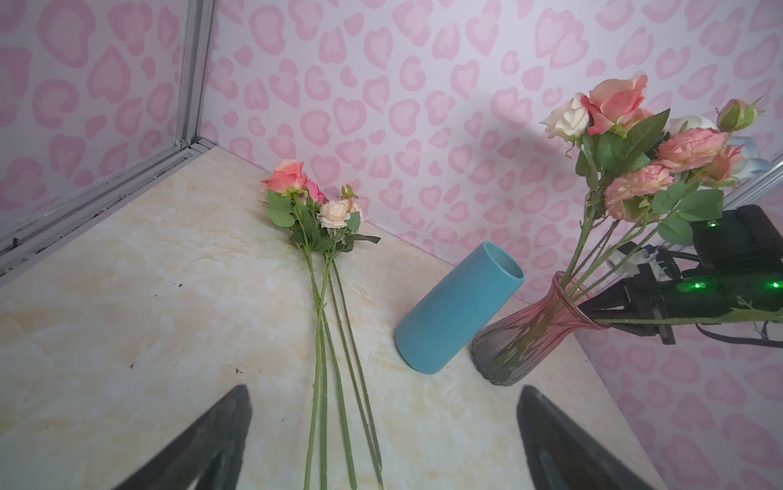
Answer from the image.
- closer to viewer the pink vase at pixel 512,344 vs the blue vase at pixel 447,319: The blue vase
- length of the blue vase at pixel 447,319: 0.219 m
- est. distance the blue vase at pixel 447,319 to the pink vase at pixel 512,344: 0.164 m
